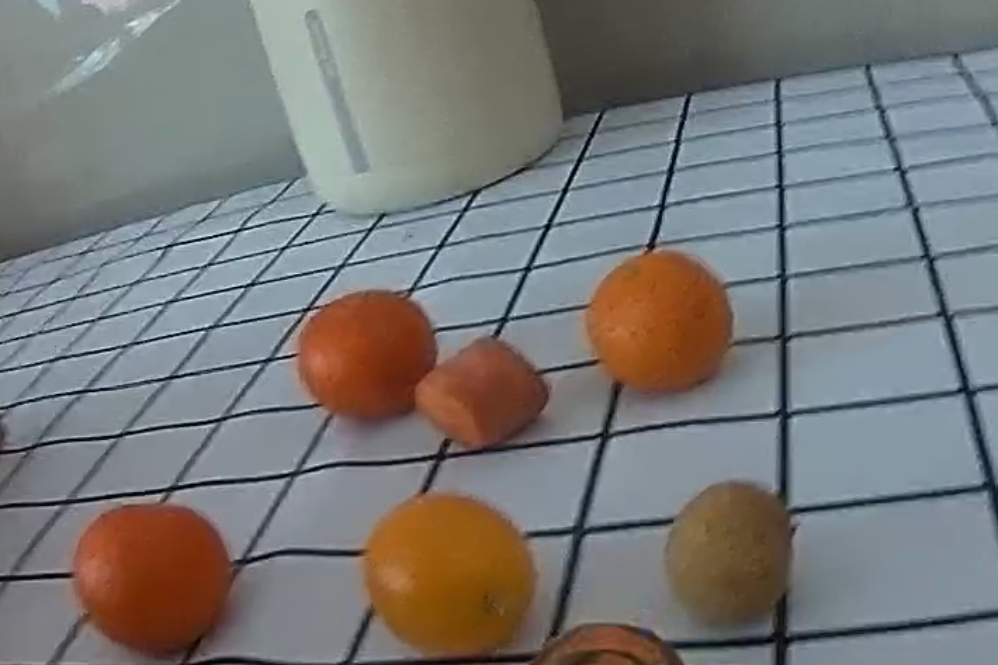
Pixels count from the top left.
[request] Assuming identical actual sizes, which would cover fewer pixels: the small brownish-yellow fruit at pixel column 728, row 547 or the smaller orange at pixel column 370, row 345?
[reply] The smaller orange
[request] Passing an item from the spot of the carrot stub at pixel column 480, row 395 to the spot of the small brownish-yellow fruit at pixel column 728, row 547, which image direction does it move: left or right?
[reply] Right
[request] Subtracting the camera distance of the smaller orange at pixel column 370, row 345 from that of the small brownish-yellow fruit at pixel column 728, row 547, is the result positive or negative?
[reply] Negative
[request] Which way would a fan aimed from the smaller orange at pixel column 370, row 345 at the small brownish-yellow fruit at pixel column 728, row 547 push the air, left or right as seen by the camera?
[reply] Right
